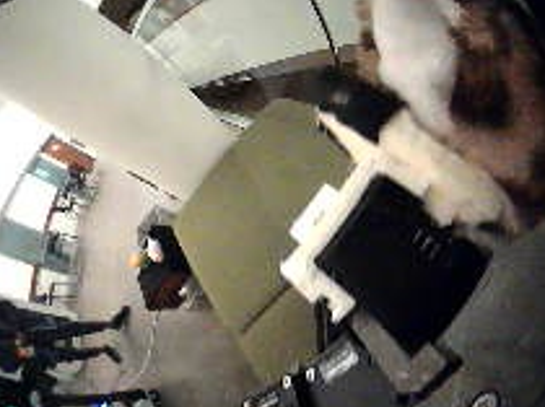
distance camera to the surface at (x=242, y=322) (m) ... 0.49
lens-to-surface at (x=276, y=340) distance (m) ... 0.43
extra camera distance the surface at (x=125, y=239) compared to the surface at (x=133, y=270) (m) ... 0.36
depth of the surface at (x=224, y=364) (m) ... 0.85
